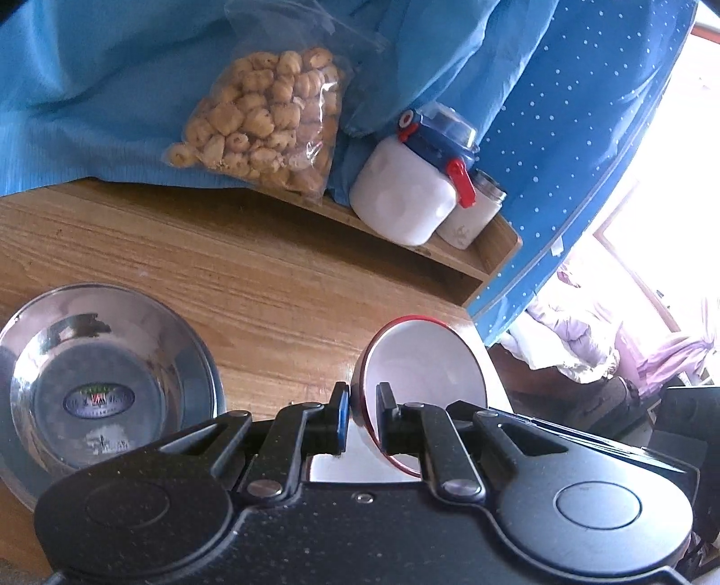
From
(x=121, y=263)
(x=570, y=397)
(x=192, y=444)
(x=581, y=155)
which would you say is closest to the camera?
(x=192, y=444)

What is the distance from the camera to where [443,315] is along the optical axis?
46.9 centimetres

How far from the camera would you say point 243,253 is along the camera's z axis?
0.346 meters

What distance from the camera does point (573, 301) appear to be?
58.57 inches

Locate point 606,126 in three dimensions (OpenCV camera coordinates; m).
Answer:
(0.385, -0.289, 0.368)

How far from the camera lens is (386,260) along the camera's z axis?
496 mm

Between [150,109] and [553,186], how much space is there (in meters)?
0.594

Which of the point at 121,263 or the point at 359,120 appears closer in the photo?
the point at 121,263

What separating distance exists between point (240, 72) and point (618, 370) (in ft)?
8.294

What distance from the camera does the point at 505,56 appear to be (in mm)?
291

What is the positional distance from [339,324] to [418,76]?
27.1cm

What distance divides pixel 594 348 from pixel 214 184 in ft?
5.430

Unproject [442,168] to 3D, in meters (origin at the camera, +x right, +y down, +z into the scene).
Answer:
(0.081, -0.146, 0.321)

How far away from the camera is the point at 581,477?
54 mm

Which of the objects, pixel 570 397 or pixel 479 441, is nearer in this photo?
pixel 479 441

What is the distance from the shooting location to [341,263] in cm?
43.0

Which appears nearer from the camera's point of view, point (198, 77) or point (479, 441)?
point (479, 441)

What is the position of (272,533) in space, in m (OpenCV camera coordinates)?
(-0.015, 0.037, 0.045)

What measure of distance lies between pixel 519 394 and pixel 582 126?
1459 millimetres

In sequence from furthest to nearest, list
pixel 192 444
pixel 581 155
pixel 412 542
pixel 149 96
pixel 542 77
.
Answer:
1. pixel 581 155
2. pixel 542 77
3. pixel 149 96
4. pixel 192 444
5. pixel 412 542

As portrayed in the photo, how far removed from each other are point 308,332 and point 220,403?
13.6 cm

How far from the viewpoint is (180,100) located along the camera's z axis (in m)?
0.297

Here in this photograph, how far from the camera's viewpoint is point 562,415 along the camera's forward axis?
5.852 feet
